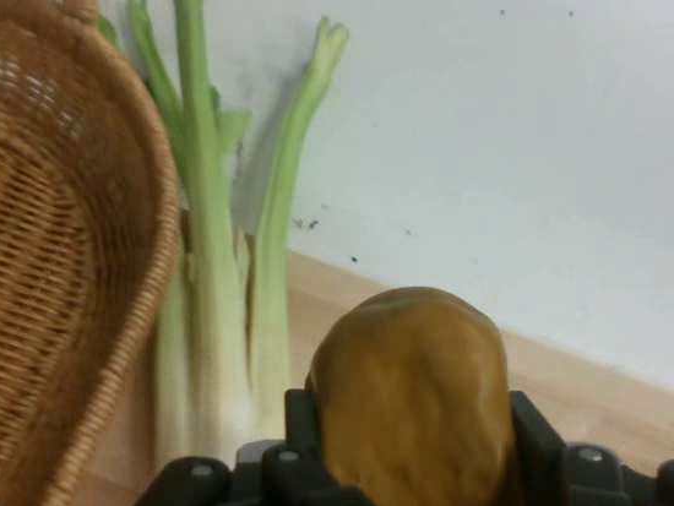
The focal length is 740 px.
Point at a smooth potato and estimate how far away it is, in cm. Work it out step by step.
Pixel: (416, 411)
Opposite edges: (321, 431), (510, 408)
Apparent span = √((510 − 321)² + (431 − 408)²) = 190 px
Physical span ≈ 4.0 cm
Distance = focal length × physical span / apparent span = 740 × 4.0 / 190 = 15.6 cm
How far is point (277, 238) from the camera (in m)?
0.376
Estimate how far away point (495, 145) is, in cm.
42.5
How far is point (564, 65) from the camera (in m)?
0.449
